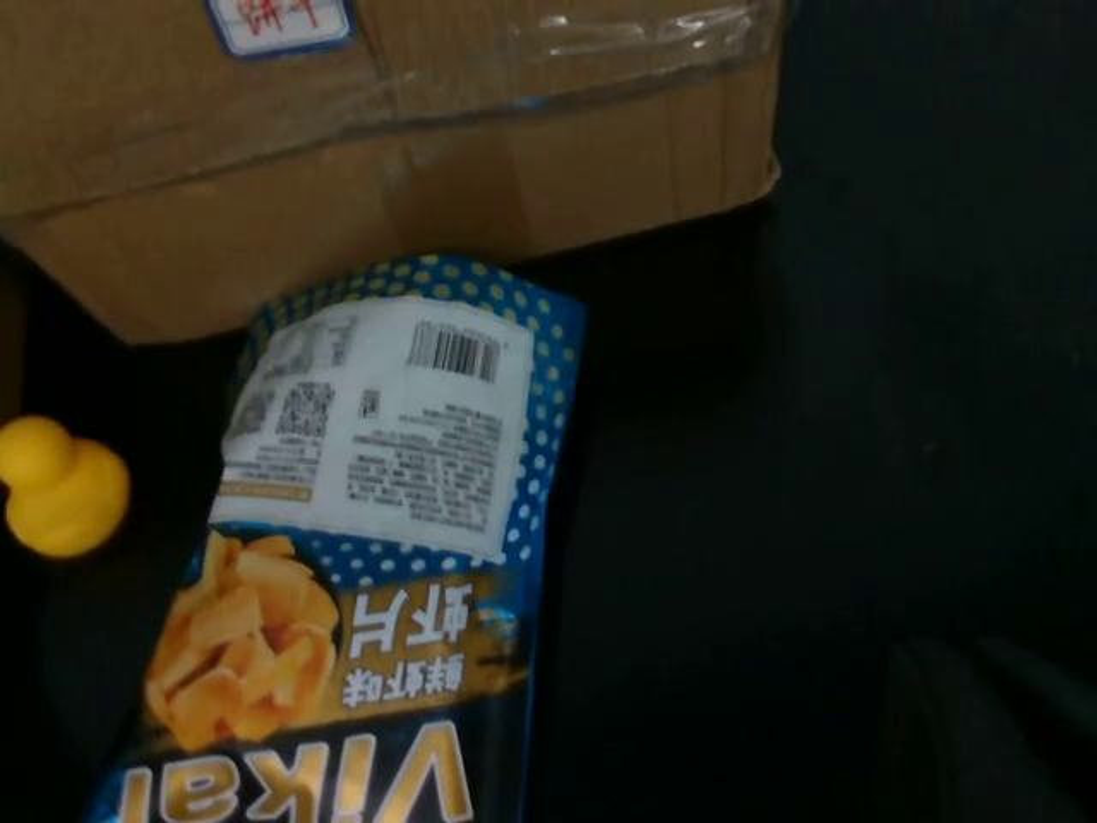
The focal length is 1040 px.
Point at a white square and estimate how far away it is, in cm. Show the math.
Position in the image: (257, 26)
Endpoints: (218, 28), (350, 28)
Apparent size = 350 - 218 = 132 px
Real size ≈ 3.7 cm
Depth = focal length · real size / apparent size = 1040 · 3.7 / 132 = 29.2 cm
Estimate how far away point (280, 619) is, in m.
0.335
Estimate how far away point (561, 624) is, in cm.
36.4
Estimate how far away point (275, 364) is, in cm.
38.7
